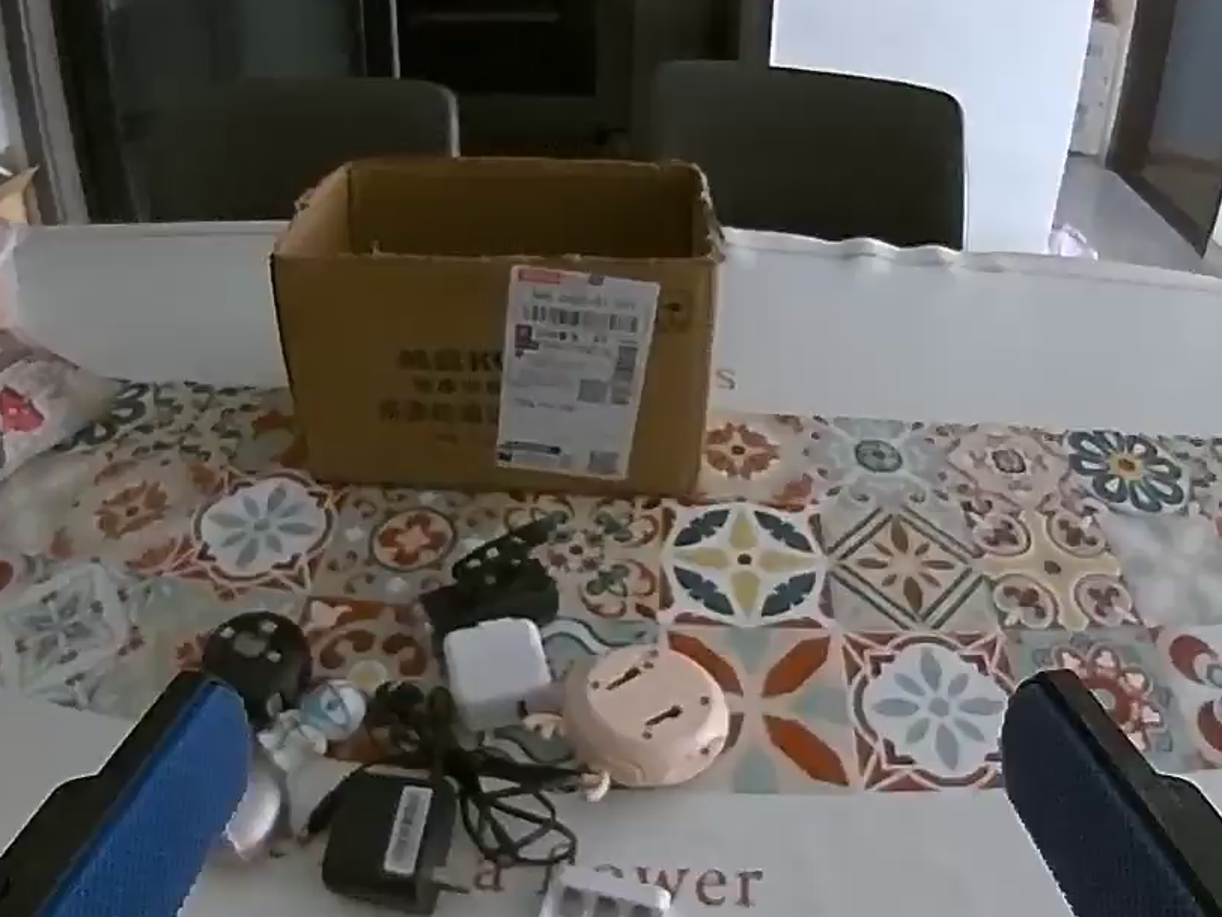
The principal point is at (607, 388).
### Where is the black adapter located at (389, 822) located with respect to the camera? Answer as x, y, z in inches, with axes x right, y down, z forward.
(-3.6, 6.2, 12.9)

